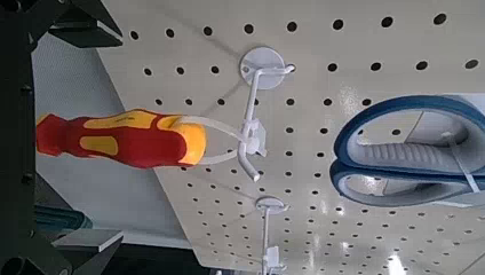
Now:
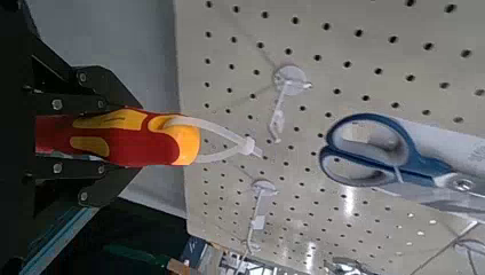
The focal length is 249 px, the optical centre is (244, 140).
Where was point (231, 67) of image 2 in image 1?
[180, 70]
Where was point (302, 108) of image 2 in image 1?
[289, 101]
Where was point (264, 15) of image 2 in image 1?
out of view
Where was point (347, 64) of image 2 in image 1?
[338, 25]
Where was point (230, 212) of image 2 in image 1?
[239, 237]
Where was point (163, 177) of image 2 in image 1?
[155, 211]
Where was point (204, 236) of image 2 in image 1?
[220, 265]
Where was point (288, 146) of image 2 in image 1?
[286, 152]
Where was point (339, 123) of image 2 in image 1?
[351, 123]
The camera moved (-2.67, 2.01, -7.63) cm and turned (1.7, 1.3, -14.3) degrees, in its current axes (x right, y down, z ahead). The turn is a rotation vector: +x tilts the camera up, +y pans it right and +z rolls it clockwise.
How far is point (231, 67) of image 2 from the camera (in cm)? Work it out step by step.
Same point in image 1: (180, 70)
Lens distortion: small
With the camera's turn undone = (180, 70) rotated by (-1.7, -1.3, 14.3) degrees = (193, 63)
Shift in x = 193 − 231 = -38 px
Pixels from centre = 193 − 244 = -51 px
Depth = (focal length × move right − pixels from centre × move ahead) ÷ shift = (249 × (-2.67) − (-51) × (-7.63)) ÷ (-38) = (-664.83 − 389.13) ÷ (-38) = -1053.96 ÷ (-38) = 27.7 cm
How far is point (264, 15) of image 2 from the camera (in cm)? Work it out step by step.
Same point in image 1: out of view, so can't triangulate
Estimated depth ≈ 23.5 cm
